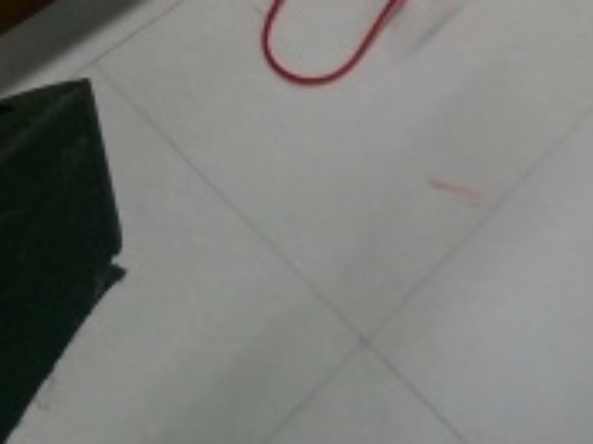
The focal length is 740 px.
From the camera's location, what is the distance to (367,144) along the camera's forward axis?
6.91 inches

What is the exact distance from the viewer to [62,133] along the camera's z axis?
3.20 inches

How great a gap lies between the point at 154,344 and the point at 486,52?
10.6cm

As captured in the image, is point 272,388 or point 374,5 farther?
point 374,5

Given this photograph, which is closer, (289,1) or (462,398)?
(462,398)

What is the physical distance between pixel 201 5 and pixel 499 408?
12.0cm

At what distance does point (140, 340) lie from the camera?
16.2 centimetres

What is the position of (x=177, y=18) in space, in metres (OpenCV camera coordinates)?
(-0.029, -0.050, 0.187)

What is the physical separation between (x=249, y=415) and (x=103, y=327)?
0.04m

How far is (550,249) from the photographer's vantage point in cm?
16.7

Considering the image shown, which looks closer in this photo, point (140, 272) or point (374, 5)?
point (140, 272)

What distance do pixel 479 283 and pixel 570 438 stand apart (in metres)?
0.04

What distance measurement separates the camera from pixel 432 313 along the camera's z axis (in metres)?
0.16

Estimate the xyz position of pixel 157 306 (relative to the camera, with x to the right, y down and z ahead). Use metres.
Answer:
(-0.028, 0.018, 0.164)

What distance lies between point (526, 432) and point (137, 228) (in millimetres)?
95

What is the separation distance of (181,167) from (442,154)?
61 millimetres

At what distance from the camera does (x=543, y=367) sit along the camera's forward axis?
15.8 cm

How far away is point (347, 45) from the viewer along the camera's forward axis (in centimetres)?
18.4

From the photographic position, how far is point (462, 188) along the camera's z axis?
17.2cm

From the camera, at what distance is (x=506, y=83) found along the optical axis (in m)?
0.18

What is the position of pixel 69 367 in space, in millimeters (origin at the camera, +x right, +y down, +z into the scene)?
(-44, 29, 160)
